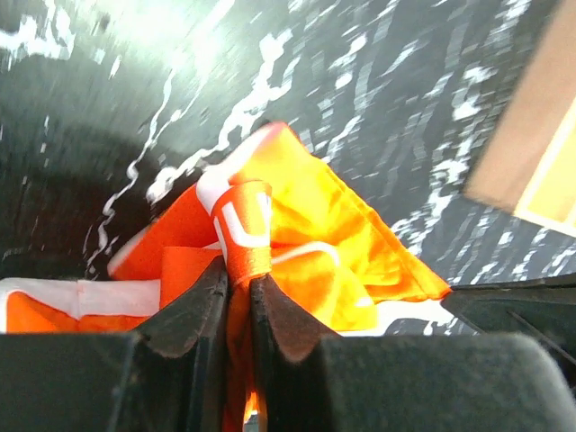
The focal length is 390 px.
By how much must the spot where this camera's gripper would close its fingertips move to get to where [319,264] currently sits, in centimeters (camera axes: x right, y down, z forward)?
(3.7, 0.9, 8.3)

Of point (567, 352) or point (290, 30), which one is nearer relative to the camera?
point (290, 30)

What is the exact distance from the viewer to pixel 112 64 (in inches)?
6.69

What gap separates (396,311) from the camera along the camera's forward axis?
0.281 metres

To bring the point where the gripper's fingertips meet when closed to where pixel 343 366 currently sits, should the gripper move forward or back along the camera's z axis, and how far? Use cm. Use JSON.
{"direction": "back", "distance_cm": 11.5}

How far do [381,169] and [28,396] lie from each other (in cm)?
29.6

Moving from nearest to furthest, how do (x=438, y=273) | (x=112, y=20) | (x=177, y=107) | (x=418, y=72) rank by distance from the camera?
(x=112, y=20)
(x=177, y=107)
(x=418, y=72)
(x=438, y=273)

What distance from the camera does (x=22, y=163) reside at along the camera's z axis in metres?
0.163

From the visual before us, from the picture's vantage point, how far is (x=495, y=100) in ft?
1.166

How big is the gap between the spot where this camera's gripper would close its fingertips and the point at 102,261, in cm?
10.0

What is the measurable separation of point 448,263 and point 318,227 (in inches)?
9.23

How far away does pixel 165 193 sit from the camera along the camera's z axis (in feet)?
0.689

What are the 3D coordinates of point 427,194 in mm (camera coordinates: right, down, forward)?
(121, -18, 354)

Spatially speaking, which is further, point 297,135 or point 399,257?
point 399,257

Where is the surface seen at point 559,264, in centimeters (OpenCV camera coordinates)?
(40.0, 7.2, 61.9)

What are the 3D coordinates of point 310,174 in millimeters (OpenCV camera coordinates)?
(13, -26, 246)

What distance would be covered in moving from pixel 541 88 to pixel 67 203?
37.5 centimetres

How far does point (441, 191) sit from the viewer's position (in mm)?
364

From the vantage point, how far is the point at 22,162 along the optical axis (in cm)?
16.3

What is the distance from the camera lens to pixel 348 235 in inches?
10.24

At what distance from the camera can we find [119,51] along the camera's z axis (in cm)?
17.0

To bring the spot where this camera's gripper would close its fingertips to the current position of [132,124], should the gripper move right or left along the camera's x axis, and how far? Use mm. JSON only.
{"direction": "left", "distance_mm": 58}

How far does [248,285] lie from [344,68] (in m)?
0.177

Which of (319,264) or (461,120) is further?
(461,120)

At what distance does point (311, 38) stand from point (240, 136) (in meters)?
0.069

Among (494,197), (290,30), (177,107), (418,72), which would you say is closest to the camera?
(177,107)

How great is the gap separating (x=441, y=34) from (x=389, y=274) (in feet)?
0.564
